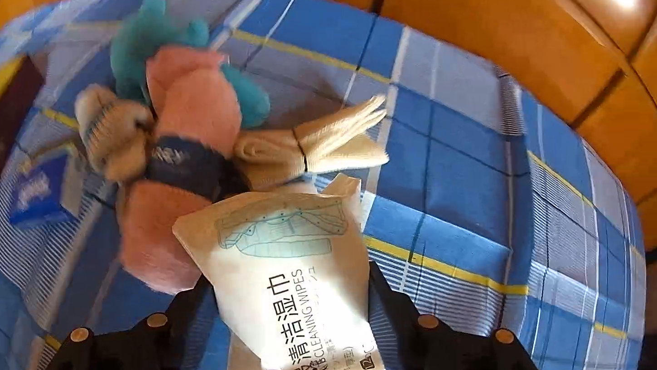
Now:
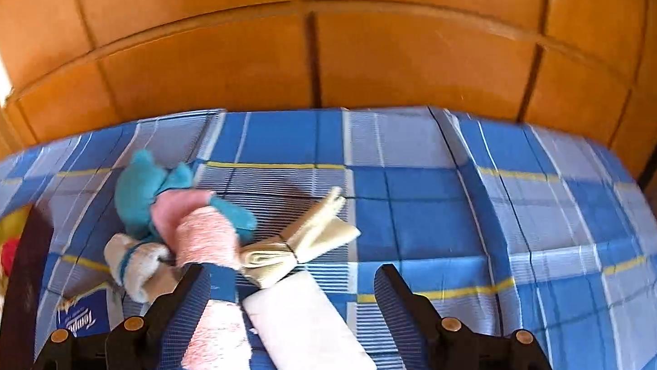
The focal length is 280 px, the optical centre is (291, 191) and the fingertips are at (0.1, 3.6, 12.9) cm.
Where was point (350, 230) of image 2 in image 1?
[377, 153]
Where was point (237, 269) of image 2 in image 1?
[226, 157]
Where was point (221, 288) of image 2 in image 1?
[199, 176]
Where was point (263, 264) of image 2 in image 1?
[261, 159]
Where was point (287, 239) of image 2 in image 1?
[301, 138]
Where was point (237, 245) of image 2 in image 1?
[235, 126]
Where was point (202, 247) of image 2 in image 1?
[190, 117]
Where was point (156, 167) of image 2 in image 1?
[167, 18]
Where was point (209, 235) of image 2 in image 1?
[203, 104]
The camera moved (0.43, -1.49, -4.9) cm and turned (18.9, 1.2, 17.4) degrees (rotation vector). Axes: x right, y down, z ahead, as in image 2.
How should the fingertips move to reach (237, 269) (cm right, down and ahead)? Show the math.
In image 1: (226, 157)
Lens distortion: too large to triangulate
Depth by eye ≈ 19.6 cm
Right of the camera ≈ -4.0 cm
Down from the camera ≈ 5.7 cm
From the fingertips = (right, down, depth) − fingertips = (-4.0, 5.7, 19.6) − (0.1, 3.6, 12.9) = (-4.1, 2.1, 6.7) cm
Between the fingers? no
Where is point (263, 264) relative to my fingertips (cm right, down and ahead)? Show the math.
In image 1: (261, 159)
Lens distortion: small
Corrected for the turn = (261, 159) rotated by (-18.9, -1.2, -17.4) degrees = (260, 263)
Shift in x = 260 − 263 = -3 px, too small to triangulate
Depth by eye ≈ 19.9 cm
Right of the camera ≈ -2.1 cm
Down from the camera ≈ 5.3 cm
From the fingertips = (right, down, depth) − fingertips = (-2.1, 5.3, 19.9) − (0.1, 3.6, 12.9) = (-2.2, 1.7, 7.0) cm
Between the fingers? no
